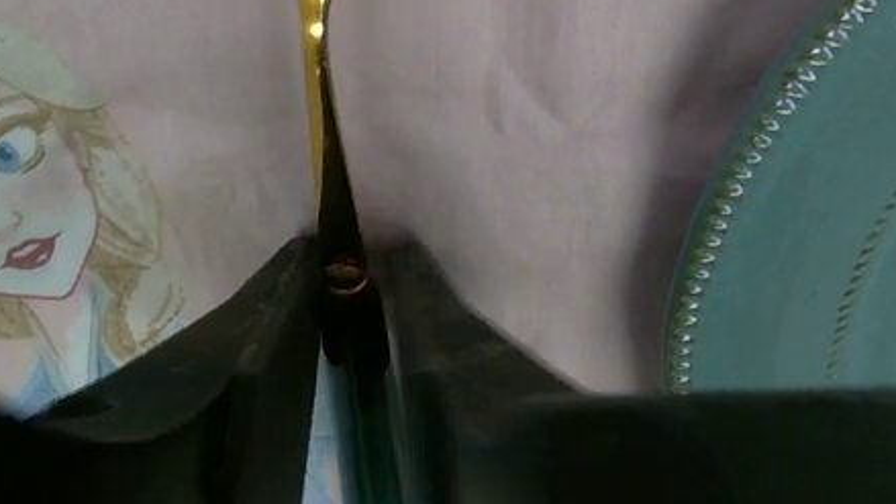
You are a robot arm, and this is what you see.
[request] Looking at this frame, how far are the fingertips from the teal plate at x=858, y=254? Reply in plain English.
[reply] The teal plate at x=858, y=254 sits 3.3in from the gripper's fingertips.
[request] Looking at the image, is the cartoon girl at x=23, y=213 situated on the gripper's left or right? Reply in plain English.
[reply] Relative to the gripper, the cartoon girl at x=23, y=213 is on the left.
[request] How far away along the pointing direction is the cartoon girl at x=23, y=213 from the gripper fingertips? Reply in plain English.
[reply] The cartoon girl at x=23, y=213 lies ahead of the gripper tips, along the gripper axis, by 0.3in.
